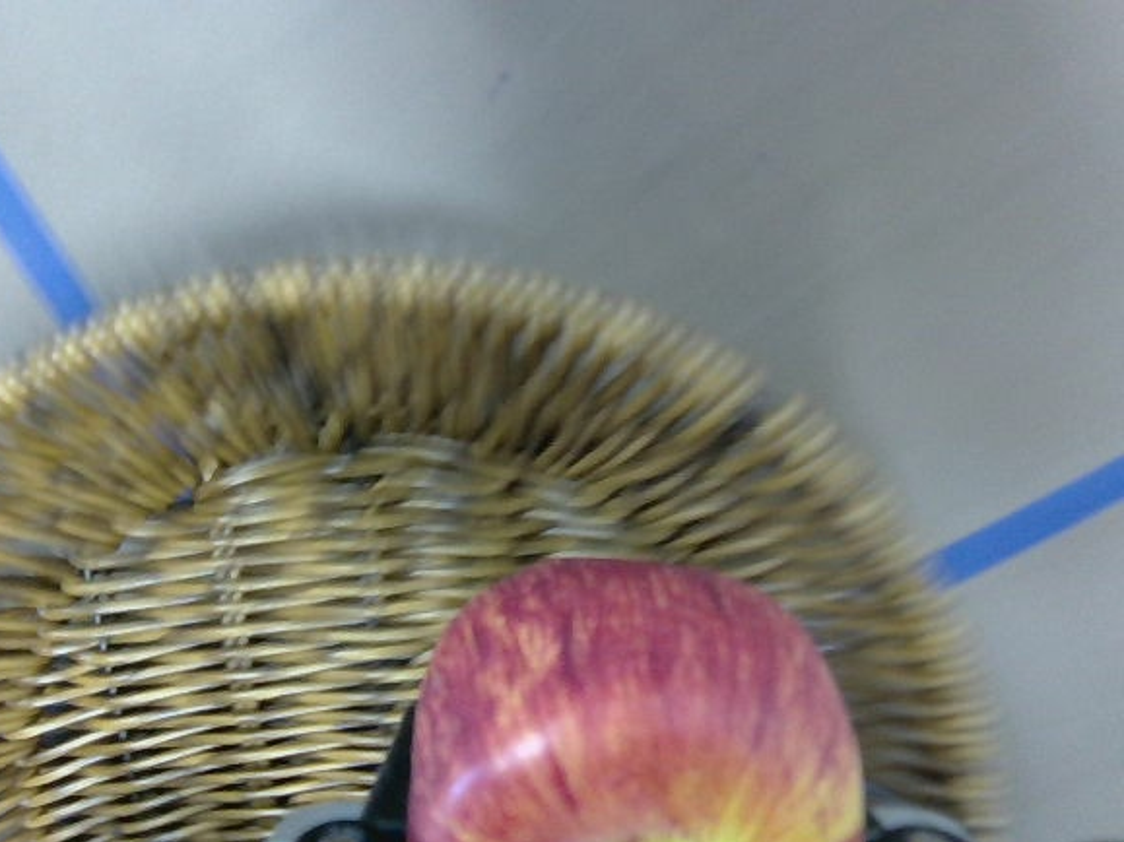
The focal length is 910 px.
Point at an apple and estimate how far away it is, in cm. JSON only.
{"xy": [639, 755], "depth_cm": 10.2}
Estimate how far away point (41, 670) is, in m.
0.225
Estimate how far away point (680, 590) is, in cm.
11.8
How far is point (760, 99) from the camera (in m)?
0.193
